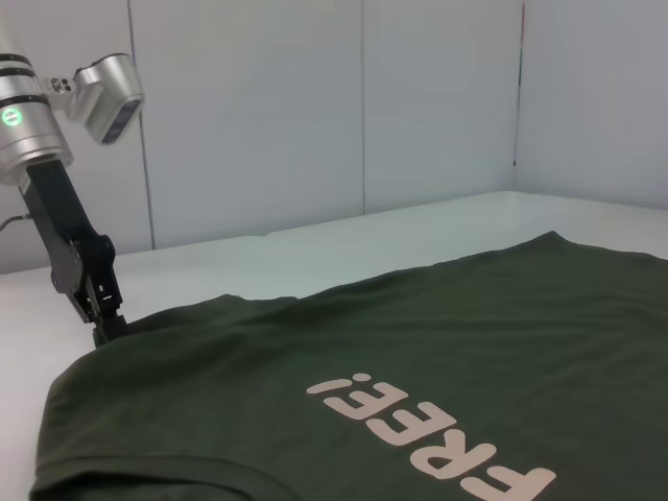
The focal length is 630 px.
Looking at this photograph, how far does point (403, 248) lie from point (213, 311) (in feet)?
1.157

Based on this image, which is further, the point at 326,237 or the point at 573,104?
the point at 573,104

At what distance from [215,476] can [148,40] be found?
0.689m

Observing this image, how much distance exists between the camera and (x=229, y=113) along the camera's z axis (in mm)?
953

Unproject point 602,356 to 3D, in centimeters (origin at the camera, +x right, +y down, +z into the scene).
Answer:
(20.5, 8.0, 49.7)

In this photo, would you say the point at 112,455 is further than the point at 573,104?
No

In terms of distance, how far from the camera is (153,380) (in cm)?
46.1

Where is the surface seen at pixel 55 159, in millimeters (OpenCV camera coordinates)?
(-227, -75, 511)

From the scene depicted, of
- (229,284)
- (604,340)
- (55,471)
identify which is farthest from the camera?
(229,284)

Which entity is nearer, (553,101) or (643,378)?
(643,378)

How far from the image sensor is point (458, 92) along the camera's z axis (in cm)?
121.8

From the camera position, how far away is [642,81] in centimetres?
109.2

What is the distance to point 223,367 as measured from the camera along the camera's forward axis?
0.483m

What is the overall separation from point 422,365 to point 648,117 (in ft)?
2.715

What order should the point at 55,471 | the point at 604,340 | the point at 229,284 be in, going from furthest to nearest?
the point at 229,284 > the point at 604,340 > the point at 55,471

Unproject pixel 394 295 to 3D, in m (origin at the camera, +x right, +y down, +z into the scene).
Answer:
(0.055, 0.044, 0.650)

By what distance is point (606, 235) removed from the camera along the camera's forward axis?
0.911m

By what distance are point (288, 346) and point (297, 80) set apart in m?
0.604

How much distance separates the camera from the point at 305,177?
3.453 feet

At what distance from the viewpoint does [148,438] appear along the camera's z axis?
15.34 inches

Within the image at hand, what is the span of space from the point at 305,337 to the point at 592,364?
228 mm

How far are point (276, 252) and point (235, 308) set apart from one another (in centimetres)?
28.4

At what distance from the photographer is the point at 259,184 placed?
39.47 inches
